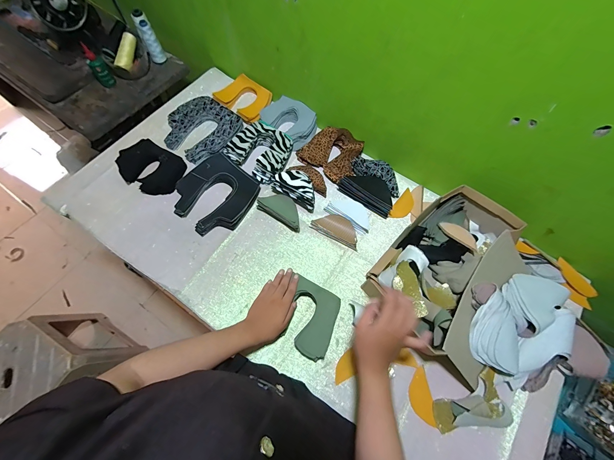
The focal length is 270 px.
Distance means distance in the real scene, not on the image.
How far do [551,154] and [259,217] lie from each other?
1.978 feet

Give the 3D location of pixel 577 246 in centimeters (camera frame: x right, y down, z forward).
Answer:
(60.2, 3.6, 59.2)

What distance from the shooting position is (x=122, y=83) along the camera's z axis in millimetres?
821

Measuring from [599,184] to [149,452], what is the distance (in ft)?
2.389

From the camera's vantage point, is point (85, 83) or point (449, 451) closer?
point (449, 451)

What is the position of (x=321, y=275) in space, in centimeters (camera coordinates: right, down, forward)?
(3.5, 10.6, 62.3)

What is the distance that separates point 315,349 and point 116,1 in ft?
4.053

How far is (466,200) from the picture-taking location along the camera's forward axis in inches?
24.50

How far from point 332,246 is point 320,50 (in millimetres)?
454

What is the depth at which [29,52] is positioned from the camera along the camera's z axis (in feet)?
2.771

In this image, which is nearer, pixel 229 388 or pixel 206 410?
pixel 206 410

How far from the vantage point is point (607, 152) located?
16.92 inches

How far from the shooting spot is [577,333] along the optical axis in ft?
1.797

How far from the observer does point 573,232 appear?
570 millimetres

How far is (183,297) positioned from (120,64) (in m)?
0.733

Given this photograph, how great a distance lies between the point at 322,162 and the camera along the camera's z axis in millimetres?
734

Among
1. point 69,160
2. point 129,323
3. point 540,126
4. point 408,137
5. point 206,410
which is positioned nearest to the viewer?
point 206,410

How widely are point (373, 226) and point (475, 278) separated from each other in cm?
24.6

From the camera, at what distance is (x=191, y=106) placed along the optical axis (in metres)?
0.759

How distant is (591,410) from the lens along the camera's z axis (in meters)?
0.595

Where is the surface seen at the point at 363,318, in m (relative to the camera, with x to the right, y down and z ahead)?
(0.091, 0.142, 0.427)

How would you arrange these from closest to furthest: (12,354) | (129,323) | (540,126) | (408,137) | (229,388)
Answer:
(229,388) < (540,126) < (408,137) < (12,354) < (129,323)

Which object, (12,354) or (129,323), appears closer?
(12,354)
